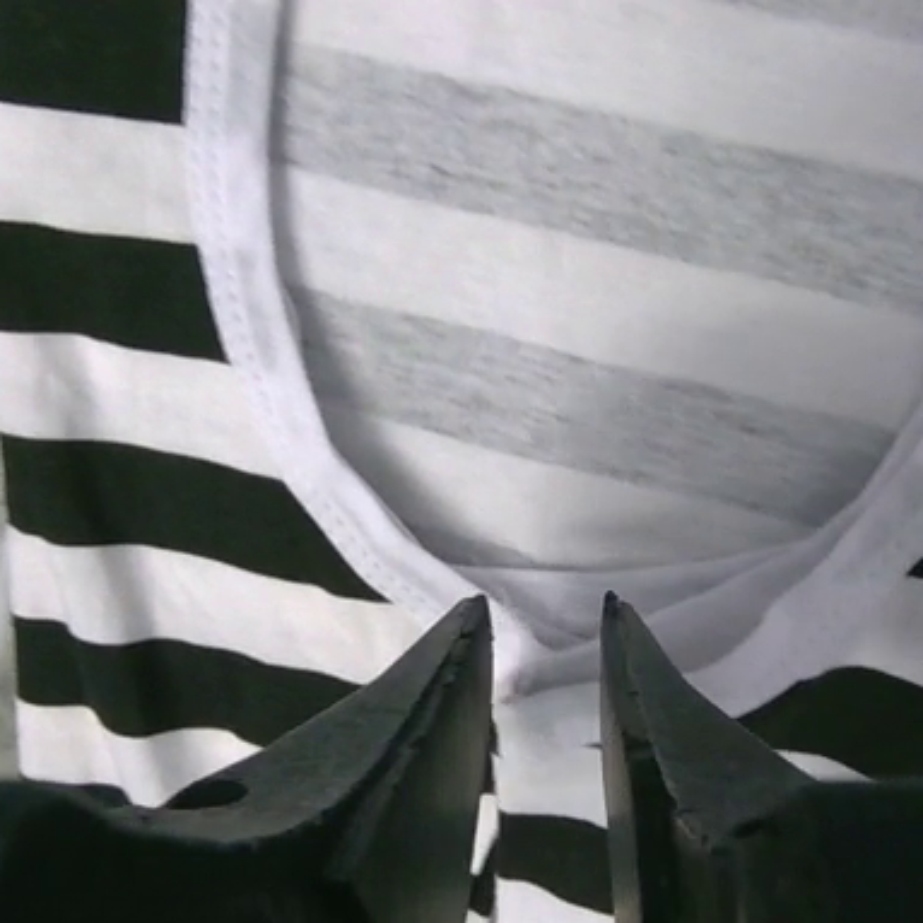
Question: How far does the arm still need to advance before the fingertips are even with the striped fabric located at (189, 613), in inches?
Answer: Close to 0.8 inches.

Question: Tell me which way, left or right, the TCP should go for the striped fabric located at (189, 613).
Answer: It's left for the striped fabric located at (189, 613).

